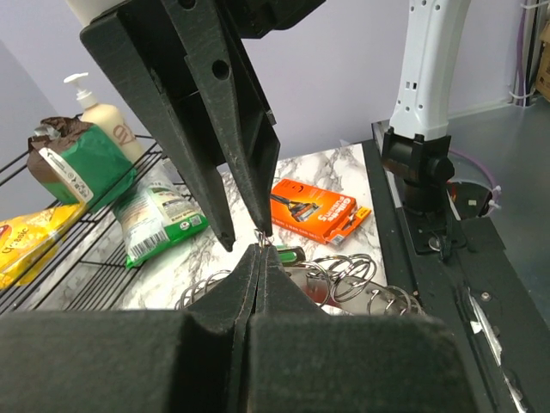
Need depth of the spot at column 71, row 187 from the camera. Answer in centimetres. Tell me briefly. Roughly 53.1 cm.
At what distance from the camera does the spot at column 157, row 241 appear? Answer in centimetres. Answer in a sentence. I'd say 63.3 cm.
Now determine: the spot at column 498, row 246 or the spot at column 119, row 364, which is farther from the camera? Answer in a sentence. The more distant is the spot at column 498, row 246.
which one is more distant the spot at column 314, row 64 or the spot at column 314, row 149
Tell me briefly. The spot at column 314, row 149, I'd say.
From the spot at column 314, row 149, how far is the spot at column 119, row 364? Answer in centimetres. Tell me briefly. roughly 83.0 cm
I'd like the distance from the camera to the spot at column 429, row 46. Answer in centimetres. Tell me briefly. About 38.9 cm from the camera.
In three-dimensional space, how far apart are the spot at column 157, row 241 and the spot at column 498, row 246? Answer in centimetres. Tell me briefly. Roughly 55.7 cm.
